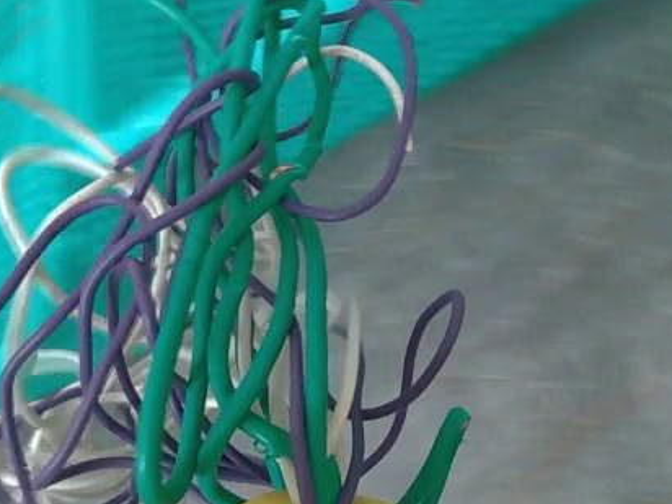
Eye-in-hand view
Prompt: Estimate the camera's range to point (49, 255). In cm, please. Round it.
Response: 24cm

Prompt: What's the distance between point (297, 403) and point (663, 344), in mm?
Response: 167mm

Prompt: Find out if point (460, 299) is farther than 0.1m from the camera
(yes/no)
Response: yes

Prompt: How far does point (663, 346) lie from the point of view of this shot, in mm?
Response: 208mm

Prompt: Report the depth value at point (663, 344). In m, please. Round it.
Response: 0.21m

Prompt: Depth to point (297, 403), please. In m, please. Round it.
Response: 0.09m

